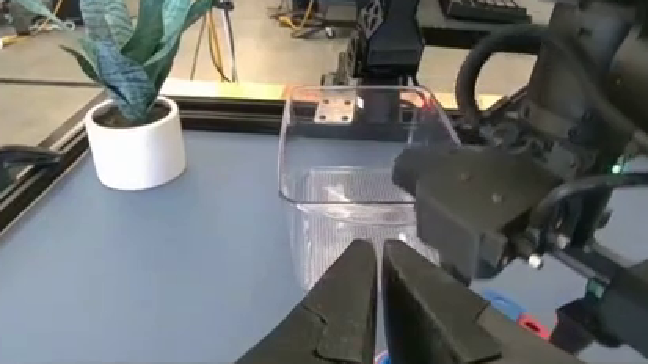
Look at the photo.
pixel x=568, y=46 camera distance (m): 0.23
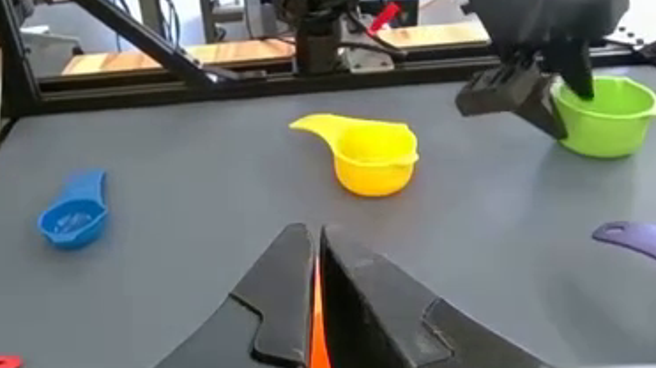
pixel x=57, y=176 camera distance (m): 0.55
